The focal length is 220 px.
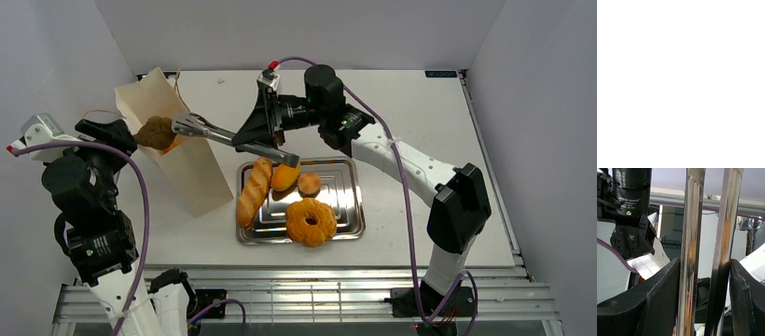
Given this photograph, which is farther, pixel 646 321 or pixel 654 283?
pixel 654 283

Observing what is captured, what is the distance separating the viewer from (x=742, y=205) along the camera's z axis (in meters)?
0.780

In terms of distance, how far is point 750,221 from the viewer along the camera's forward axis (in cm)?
95.5

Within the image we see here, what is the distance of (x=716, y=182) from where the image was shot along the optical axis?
0.717m

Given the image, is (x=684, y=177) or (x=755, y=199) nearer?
(x=684, y=177)

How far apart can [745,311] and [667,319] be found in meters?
0.042

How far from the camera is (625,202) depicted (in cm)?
35.4

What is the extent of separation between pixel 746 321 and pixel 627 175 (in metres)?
0.298

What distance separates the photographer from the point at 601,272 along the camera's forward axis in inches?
109.04

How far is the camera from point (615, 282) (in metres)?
2.738

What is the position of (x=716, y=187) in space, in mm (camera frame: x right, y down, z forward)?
(121, -220, 738)

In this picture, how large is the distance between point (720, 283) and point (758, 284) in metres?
0.034

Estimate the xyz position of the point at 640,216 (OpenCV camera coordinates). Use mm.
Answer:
(-67, -60, 382)

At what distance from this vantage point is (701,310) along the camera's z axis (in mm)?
511

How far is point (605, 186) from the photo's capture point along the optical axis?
1.145 feet

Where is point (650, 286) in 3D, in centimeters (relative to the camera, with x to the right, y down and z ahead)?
(-1.2, 1.4, 9.7)

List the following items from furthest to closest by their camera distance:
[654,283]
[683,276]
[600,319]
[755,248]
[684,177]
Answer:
1. [755,248]
2. [684,177]
3. [683,276]
4. [654,283]
5. [600,319]

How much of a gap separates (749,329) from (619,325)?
0.036 meters

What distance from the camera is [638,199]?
354mm

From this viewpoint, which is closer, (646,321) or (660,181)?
(646,321)

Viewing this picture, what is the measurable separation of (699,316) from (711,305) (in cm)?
41.1

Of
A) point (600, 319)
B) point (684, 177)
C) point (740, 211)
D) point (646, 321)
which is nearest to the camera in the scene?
point (600, 319)

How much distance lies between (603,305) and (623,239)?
33.7 cm
